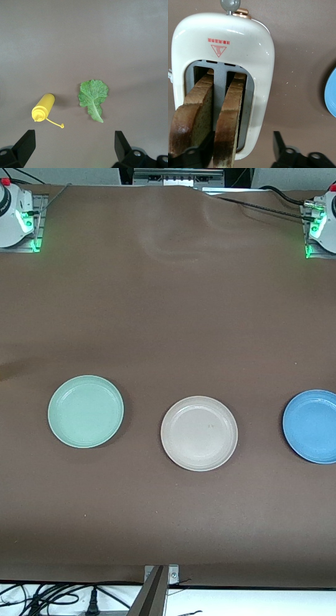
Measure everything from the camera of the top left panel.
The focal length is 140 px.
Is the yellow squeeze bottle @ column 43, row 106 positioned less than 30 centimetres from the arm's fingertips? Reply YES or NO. YES.
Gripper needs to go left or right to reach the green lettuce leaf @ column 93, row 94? Right.
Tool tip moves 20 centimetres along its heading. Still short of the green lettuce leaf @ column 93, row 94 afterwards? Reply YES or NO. YES.
